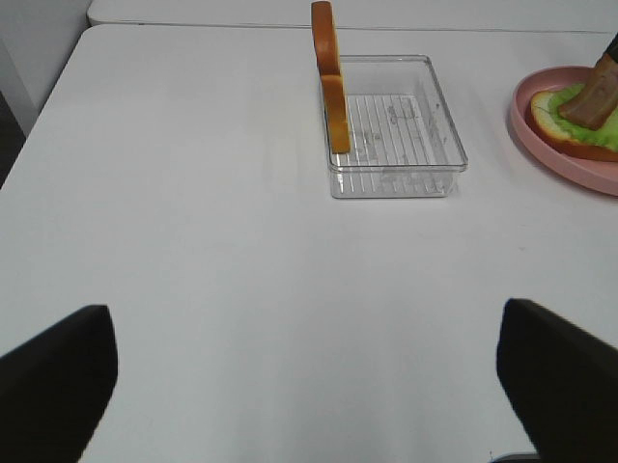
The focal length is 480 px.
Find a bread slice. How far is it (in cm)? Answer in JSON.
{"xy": [544, 121], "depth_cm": 53.6}
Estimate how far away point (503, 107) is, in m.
0.591
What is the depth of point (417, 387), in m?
0.360
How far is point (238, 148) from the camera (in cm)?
52.7
